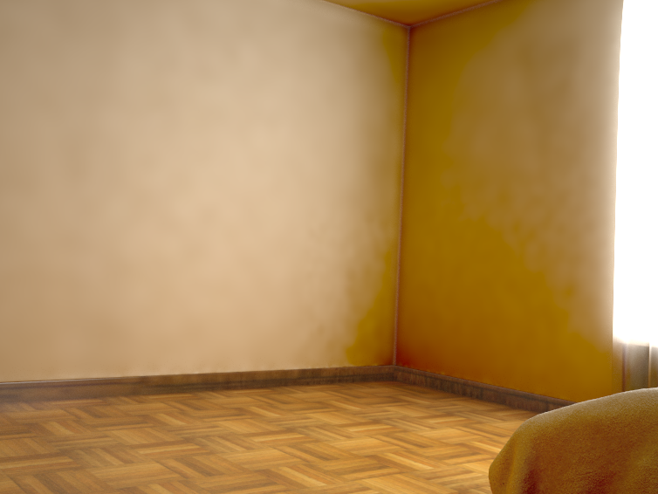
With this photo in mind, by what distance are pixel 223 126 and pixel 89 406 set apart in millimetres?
1729

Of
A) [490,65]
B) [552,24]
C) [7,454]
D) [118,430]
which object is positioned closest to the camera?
[7,454]

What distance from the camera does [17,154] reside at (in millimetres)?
3784

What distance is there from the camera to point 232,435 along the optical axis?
338 cm

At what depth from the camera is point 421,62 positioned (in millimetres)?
5301

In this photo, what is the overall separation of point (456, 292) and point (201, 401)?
177 centimetres

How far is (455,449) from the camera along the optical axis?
11.2 ft

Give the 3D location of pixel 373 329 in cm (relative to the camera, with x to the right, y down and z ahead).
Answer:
(30, 55, 525)

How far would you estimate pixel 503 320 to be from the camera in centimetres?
465

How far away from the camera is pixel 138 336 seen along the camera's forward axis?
4207 millimetres

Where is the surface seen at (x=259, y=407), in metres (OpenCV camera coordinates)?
(-0.36, 0.83, 4.07)

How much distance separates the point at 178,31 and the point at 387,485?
2.78m

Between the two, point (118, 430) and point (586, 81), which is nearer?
point (118, 430)

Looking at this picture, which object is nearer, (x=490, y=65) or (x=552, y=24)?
(x=552, y=24)

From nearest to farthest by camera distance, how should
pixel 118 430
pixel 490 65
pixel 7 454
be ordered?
pixel 7 454, pixel 118 430, pixel 490 65

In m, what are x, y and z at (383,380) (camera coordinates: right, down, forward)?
(0.36, 0.89, 5.26)

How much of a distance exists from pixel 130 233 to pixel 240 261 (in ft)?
2.35

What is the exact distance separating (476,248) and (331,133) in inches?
46.5

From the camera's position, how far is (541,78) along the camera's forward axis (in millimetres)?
4497

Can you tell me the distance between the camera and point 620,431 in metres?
1.91

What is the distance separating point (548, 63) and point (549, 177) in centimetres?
67

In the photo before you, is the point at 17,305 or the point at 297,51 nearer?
the point at 17,305

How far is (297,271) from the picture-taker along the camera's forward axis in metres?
4.85
